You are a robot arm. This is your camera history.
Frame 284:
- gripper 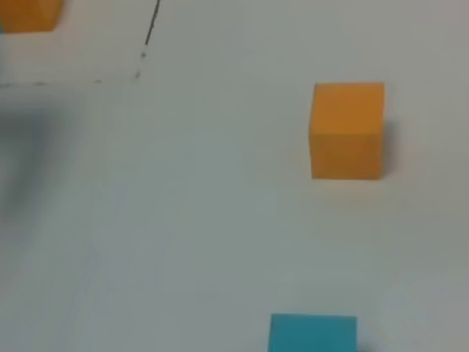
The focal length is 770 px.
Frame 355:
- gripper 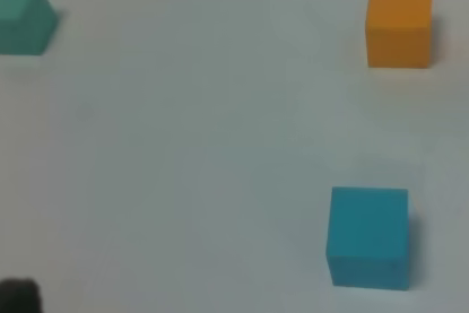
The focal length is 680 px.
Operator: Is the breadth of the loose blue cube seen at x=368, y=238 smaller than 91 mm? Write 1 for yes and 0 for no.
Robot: 1
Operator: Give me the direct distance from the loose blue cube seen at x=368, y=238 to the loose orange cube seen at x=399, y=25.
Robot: 150 mm
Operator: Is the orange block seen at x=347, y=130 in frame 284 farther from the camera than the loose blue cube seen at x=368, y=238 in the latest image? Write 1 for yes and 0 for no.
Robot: 1
